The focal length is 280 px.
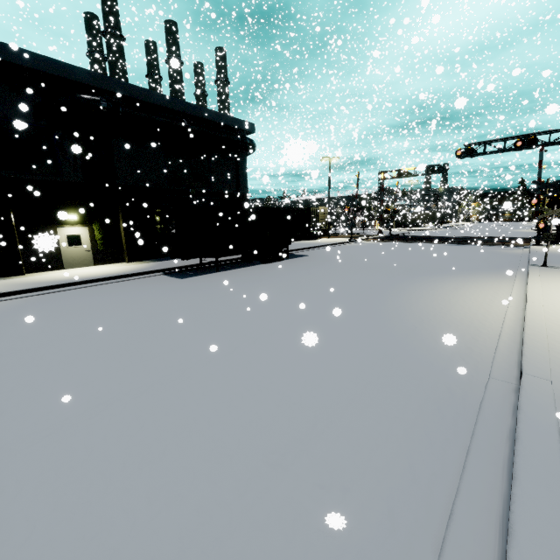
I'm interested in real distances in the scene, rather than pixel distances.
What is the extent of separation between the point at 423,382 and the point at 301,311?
171 inches

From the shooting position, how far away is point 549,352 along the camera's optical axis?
5.14 meters

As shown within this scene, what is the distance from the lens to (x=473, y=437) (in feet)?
11.3

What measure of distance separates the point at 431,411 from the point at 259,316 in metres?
5.12

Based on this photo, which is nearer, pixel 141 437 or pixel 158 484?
pixel 158 484

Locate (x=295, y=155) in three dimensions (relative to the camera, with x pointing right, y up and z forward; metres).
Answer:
(0.10, 0.82, 1.85)

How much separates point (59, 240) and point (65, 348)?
12752 mm

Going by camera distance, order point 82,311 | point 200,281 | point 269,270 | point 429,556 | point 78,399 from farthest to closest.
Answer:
point 269,270 > point 200,281 > point 82,311 > point 78,399 > point 429,556

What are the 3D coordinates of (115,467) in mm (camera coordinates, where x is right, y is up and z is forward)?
(-1905, -2168, 3234)

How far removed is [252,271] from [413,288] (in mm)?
8194

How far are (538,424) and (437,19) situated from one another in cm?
815

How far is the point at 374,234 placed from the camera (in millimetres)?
40406

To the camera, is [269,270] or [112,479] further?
[269,270]

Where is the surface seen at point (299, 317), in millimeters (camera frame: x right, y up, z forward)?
(569, -1075, 8094)

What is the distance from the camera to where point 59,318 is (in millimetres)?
8477

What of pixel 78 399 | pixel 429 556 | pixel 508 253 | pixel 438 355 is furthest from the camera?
pixel 508 253

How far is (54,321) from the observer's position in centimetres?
826

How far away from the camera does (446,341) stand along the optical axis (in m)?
3.01

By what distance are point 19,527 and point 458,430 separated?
488 cm

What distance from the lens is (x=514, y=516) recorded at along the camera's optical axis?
7.62 ft

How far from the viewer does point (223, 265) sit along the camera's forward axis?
708 inches

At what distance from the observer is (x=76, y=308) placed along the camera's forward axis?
31.1 feet

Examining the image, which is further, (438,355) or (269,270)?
(269,270)
